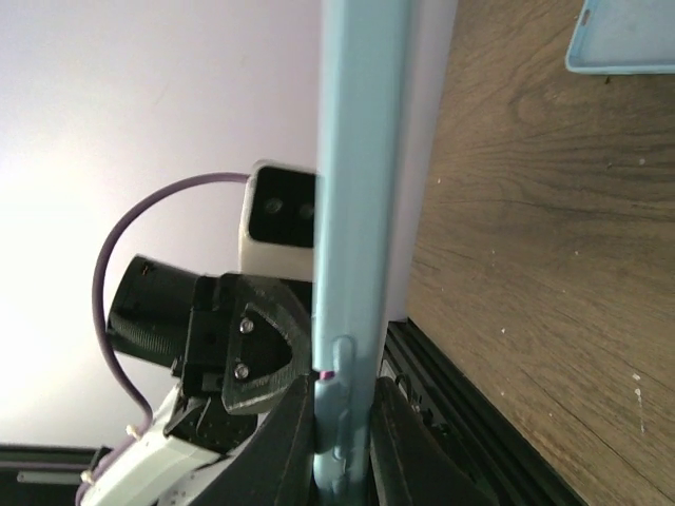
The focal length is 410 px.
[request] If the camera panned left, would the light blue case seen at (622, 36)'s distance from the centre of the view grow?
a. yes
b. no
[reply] a
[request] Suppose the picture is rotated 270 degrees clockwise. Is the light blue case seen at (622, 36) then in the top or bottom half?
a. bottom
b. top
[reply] b
